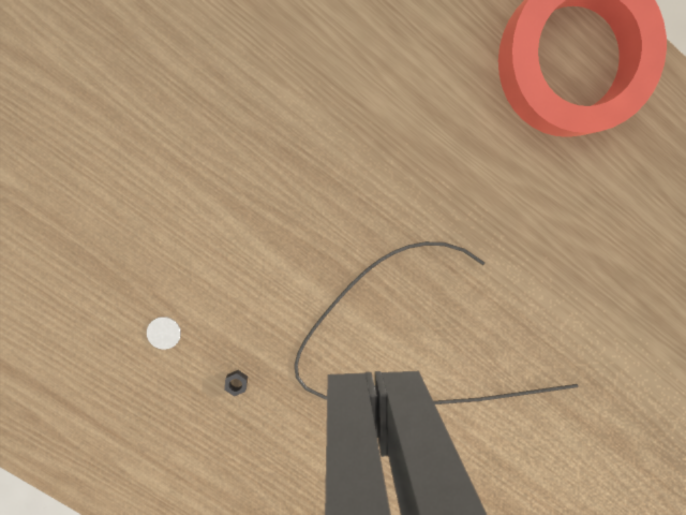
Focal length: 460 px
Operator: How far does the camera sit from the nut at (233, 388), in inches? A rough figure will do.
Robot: 14 inches.
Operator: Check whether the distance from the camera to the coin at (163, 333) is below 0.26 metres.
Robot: No.
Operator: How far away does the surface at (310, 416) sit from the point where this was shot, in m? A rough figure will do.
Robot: 0.37 metres.
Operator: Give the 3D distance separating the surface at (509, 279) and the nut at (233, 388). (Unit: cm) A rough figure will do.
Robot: 23 centimetres.
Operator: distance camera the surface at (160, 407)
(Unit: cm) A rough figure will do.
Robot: 36 centimetres.
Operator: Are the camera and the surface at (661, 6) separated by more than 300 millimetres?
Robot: Yes.
